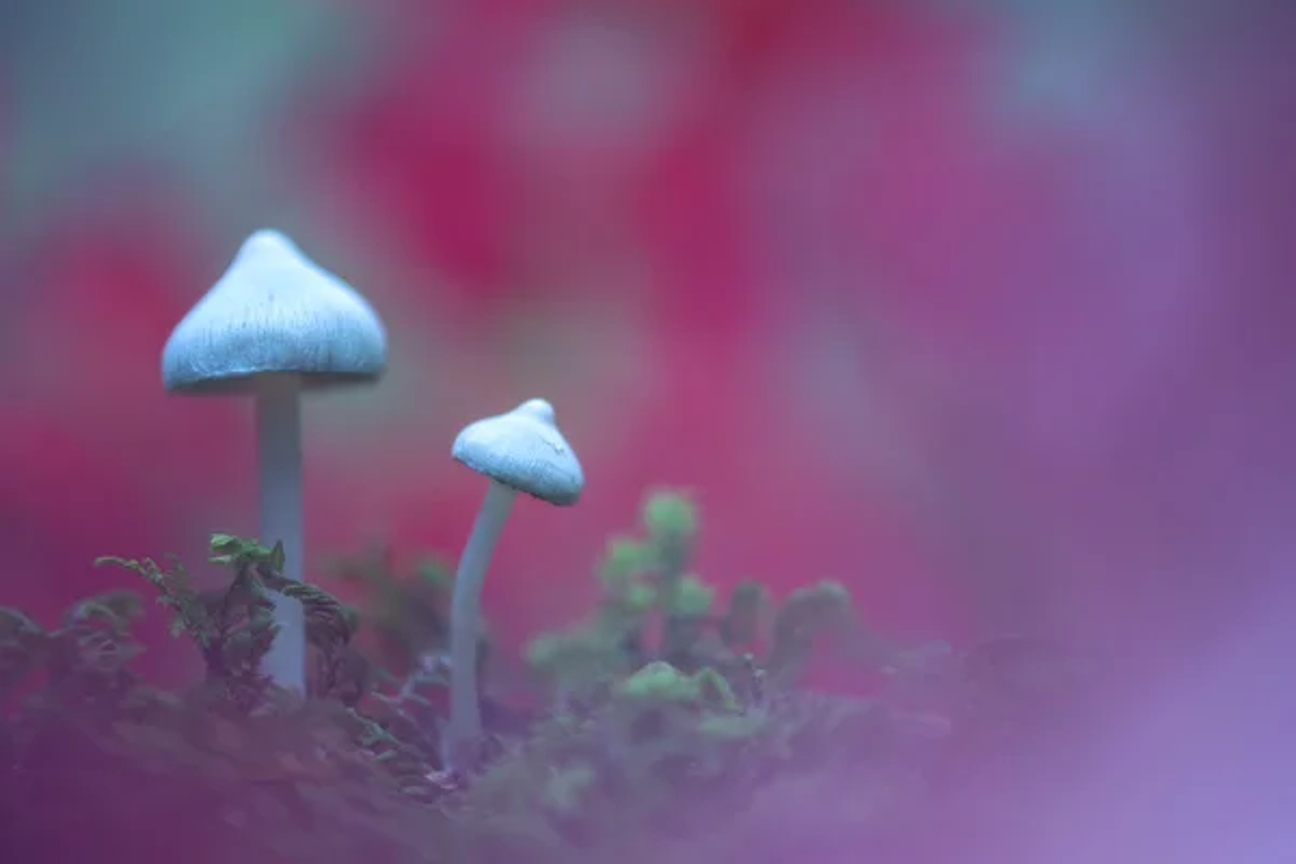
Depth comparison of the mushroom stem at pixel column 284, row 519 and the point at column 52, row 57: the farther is the point at column 52, row 57.
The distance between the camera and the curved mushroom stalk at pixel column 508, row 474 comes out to 12.2 centimeters.
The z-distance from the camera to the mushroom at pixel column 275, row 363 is 12.2 centimeters.
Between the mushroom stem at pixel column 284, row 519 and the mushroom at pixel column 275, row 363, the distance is 2.1 centimeters.
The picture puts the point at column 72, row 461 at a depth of 17.5 centimeters.
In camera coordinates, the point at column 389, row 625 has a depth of 15.9 centimeters.
